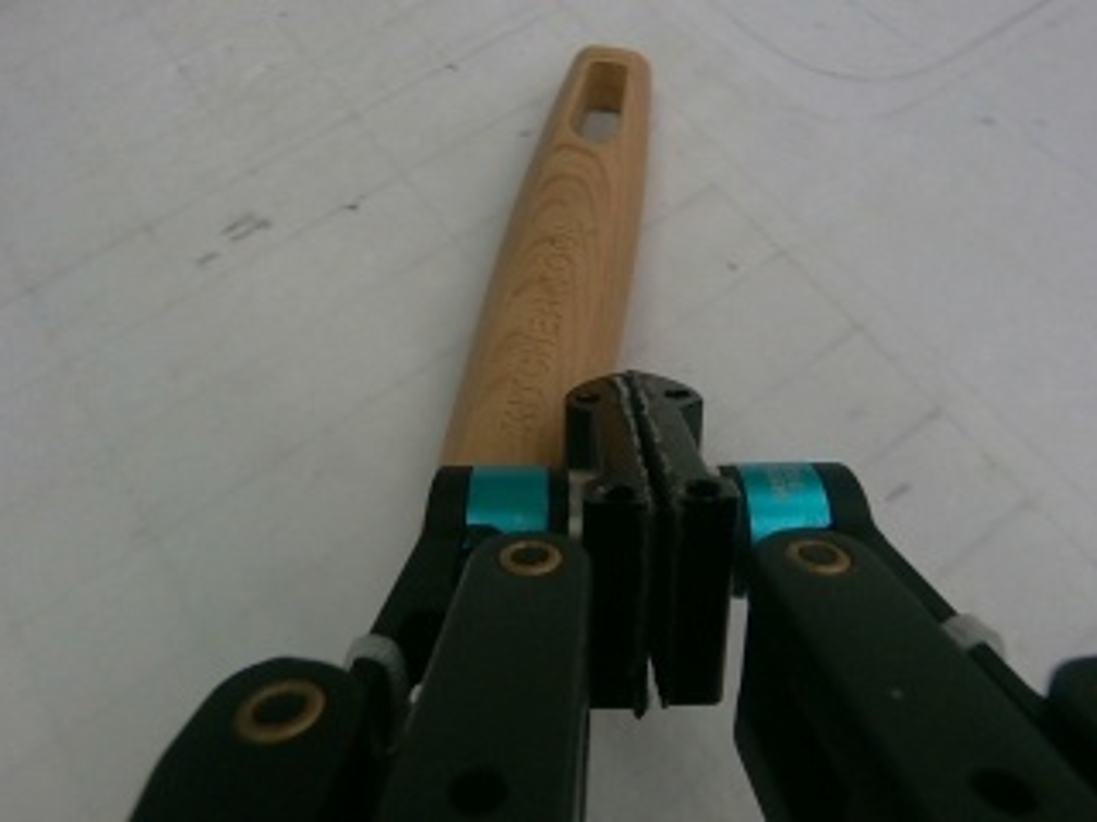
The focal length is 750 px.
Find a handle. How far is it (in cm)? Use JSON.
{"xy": [550, 285], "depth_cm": 10.9}
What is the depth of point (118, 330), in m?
0.14
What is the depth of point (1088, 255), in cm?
13.8
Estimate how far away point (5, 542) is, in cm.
12.2
